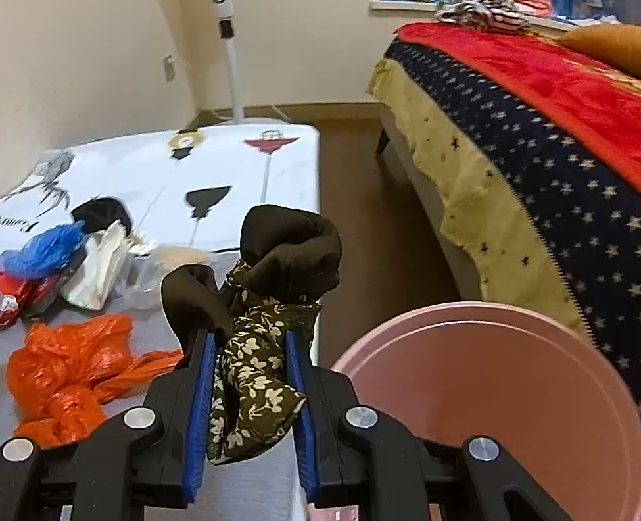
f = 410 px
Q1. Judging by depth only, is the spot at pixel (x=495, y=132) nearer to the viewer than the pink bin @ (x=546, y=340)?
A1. No.

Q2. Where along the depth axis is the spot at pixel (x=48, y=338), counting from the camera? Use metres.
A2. About 0.216 metres.

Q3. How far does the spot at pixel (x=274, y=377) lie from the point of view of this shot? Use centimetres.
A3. About 10.4 centimetres.

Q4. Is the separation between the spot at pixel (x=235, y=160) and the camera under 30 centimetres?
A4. No.

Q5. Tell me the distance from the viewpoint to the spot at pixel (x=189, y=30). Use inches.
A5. About 53.6 inches.

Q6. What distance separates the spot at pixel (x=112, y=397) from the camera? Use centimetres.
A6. About 23.4 centimetres.

